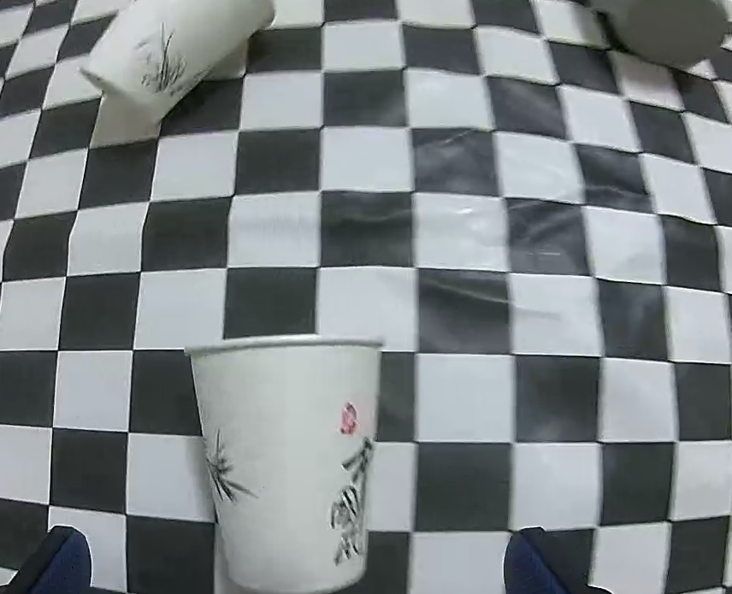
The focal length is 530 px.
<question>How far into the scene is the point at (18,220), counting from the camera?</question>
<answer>0.252 meters.</answer>
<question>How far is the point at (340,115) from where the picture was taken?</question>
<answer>0.266 meters.</answer>
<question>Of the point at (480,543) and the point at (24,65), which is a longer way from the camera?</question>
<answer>The point at (24,65).</answer>
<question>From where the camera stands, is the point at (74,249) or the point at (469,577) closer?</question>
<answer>The point at (469,577).</answer>
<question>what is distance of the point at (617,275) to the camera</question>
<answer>0.245 meters.</answer>
